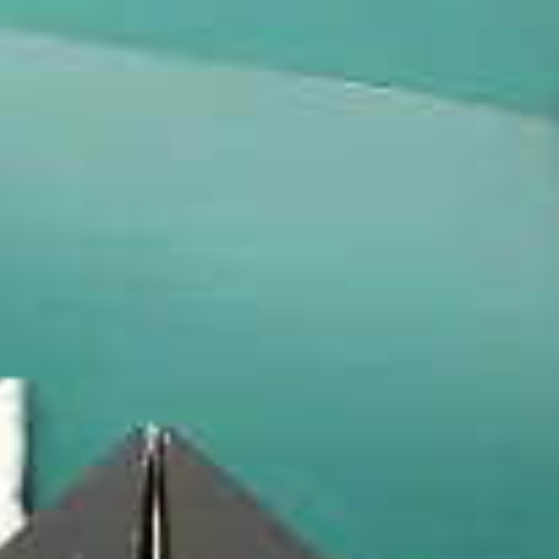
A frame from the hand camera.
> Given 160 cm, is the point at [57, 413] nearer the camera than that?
Yes
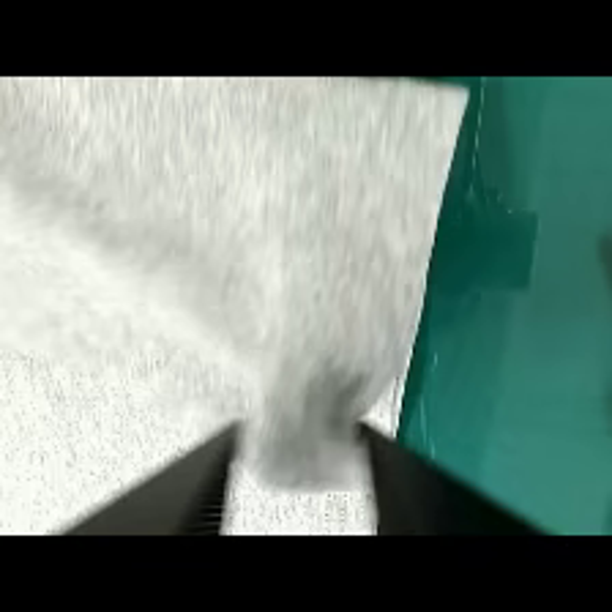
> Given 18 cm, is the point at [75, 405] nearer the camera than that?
No
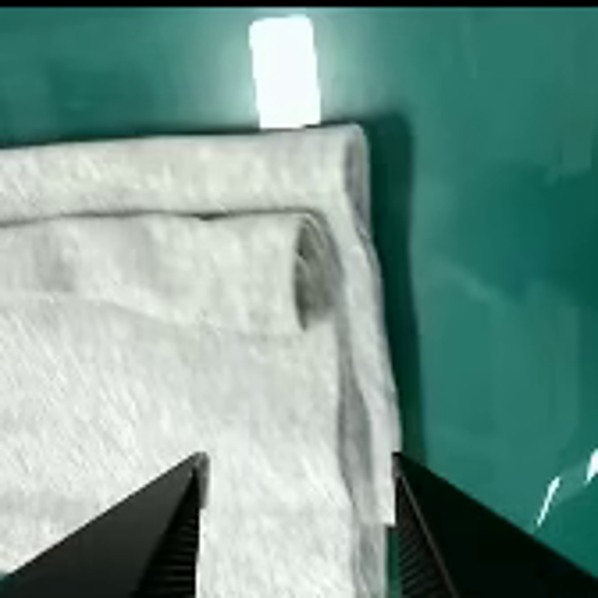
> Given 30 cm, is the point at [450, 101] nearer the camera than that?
Yes
